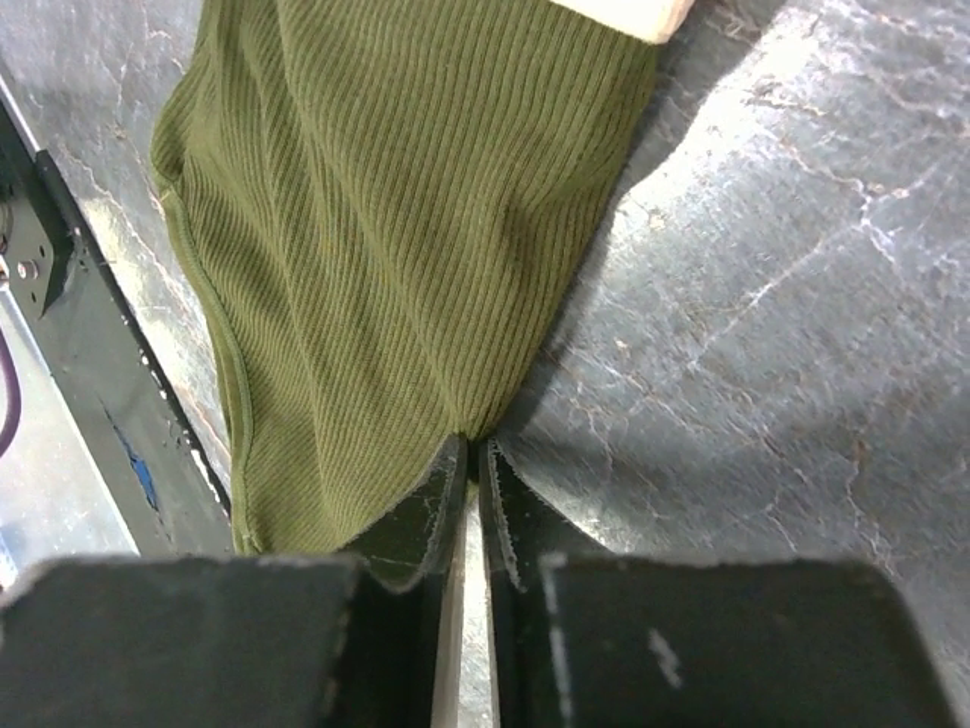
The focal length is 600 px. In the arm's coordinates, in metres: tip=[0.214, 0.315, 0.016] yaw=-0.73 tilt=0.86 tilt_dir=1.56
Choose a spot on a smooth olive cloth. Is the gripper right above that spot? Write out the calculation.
Smooth olive cloth: at (385, 173)
Spot straight below the gripper: (474, 448)
Offset right in the image ≈ -0.013 m
Offset up in the image ≈ 0.067 m
Image right, in the arm's axes = (cos(yaw), sin(yaw)) = (cos(-0.73), sin(-0.73)) = (0.745, -0.667)
Image up, in the arm's axes = (-sin(yaw), cos(yaw)) = (0.667, 0.745)
Move = offset right · image right + offset up · image up = -0.013 · (0.745, -0.667) + 0.067 · (0.667, 0.745) = (0.035, 0.059) m
New position = tip + move = (0.214, 0.315) + (0.035, 0.059) = (0.249, 0.374) m
Length of the move = √(0.035² + 0.059²) = 0.069 m
Lined up (within 0.02 m)? 0.069 ≥ 0.02, so no
